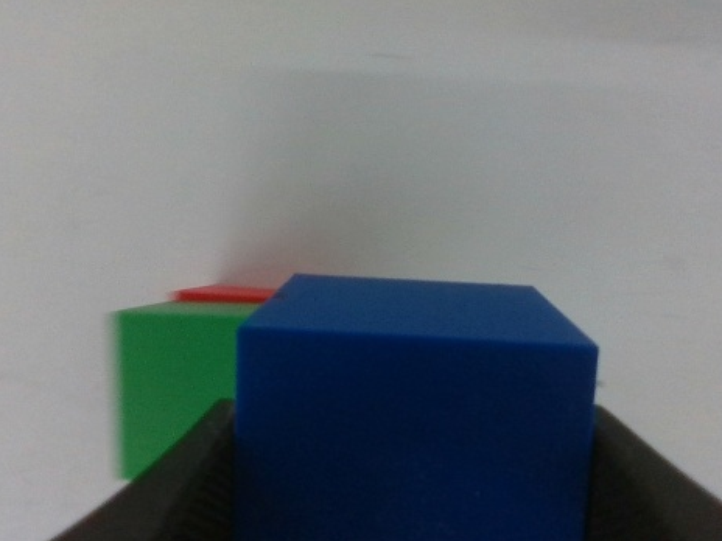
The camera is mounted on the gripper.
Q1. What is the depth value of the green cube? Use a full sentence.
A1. The green cube is at a depth of 19.0 cm.

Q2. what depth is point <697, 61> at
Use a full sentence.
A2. The estimated depth of point <697, 61> from the camera is 28.8 cm.

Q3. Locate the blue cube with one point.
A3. <420, 408>

